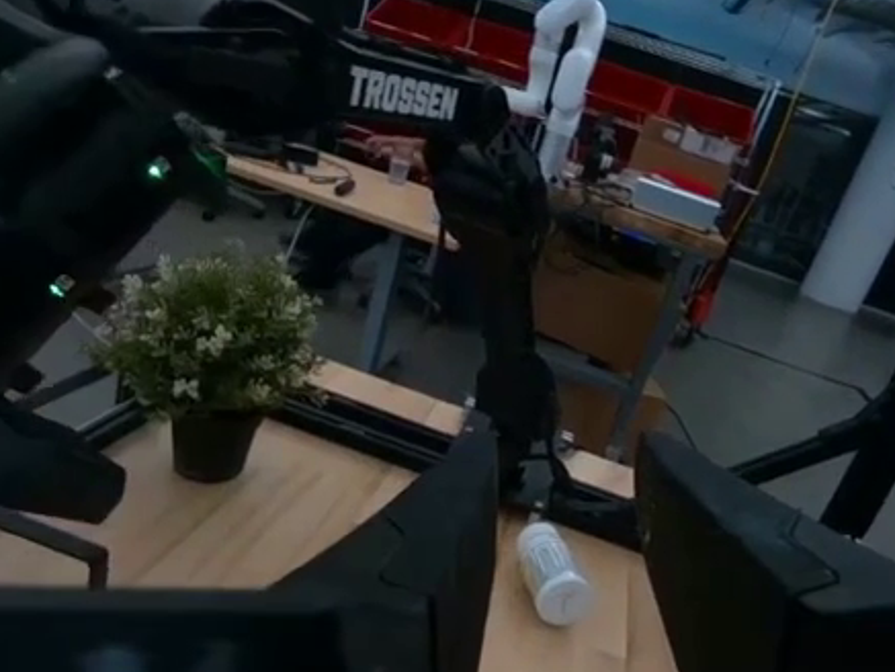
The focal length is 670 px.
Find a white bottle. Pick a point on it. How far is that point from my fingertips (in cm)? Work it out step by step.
Where the fingertips would meet: pixel (577, 468), depth: about 11.0 cm
White bottle: pixel (560, 589), depth: about 58.4 cm
Ahead = object depth - fingertip depth = 58.4 - 11.0 = 47.4 cm
Right of the fingertips: about 2.9 cm
Down from the fingertips: about 19.0 cm
Total distance = sqrt(ahead^2 + right^2 + down^2) = sqrt(47.4^2 + 2.9^2 + 19.0^2) = 51.1 cm
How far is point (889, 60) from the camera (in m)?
5.327
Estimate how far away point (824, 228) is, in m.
5.902
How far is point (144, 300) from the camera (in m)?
0.556
